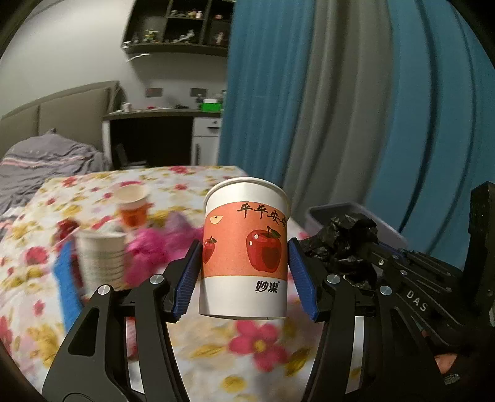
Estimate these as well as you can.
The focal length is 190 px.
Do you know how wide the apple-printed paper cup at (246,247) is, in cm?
Around 4.9 cm.
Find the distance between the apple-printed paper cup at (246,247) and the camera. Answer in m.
Around 0.093 m.
